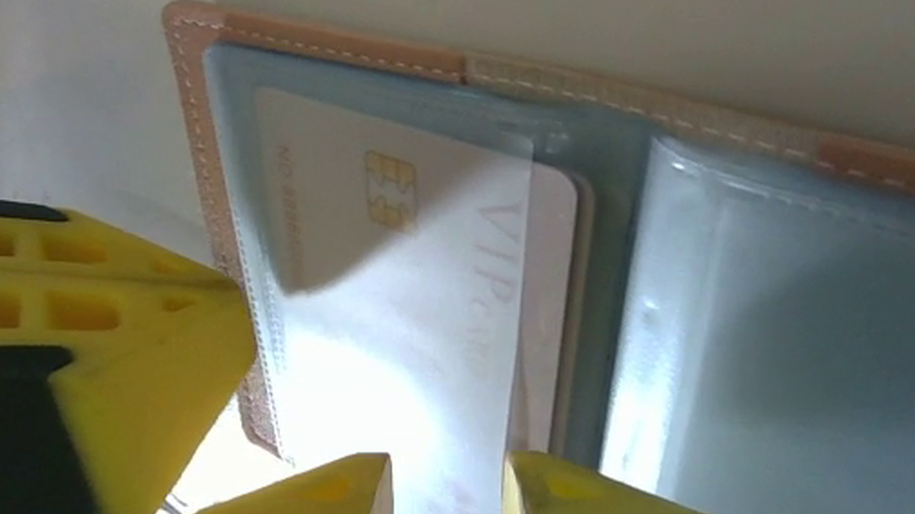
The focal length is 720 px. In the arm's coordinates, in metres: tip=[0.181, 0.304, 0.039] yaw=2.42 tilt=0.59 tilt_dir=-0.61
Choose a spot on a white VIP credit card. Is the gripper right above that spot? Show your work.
White VIP credit card: pixel (405, 287)
Going straight down, the gripper lands at: (522, 399)
Offset right in the image ~ -0.021 m
Offset up in the image ~ 0.012 m
Image right, in the arm's axes = (cos(yaw), sin(yaw)) = (cos(2.42), sin(2.42)) = (-0.751, 0.661)
Image up, in the arm's axes = (-sin(yaw), cos(yaw)) = (-0.661, -0.751)
Move = offset right * image right + offset up * image up = -0.021 * (-0.751, 0.661) + 0.012 * (-0.661, -0.751) = (0.008, -0.023) m
Goal = tip + move = (0.181, 0.304) + (0.008, -0.023) = (0.189, 0.281) m
Length of the move = sqrt(0.008**2 + (-0.023)**2) = 0.024 m
Lined up (within 0.02 m)? 0.024 >= 0.02, so no
